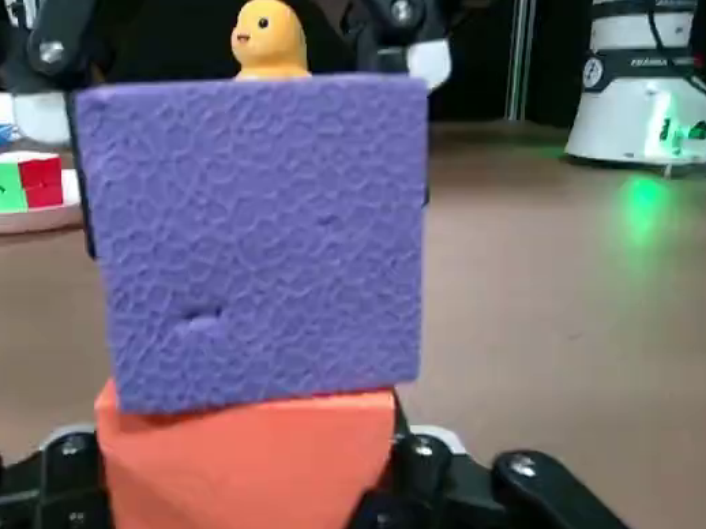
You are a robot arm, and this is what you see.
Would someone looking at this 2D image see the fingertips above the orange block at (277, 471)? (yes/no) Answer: yes
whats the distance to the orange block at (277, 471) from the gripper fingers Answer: about 5.9 cm
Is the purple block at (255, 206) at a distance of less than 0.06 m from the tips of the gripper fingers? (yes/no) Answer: no
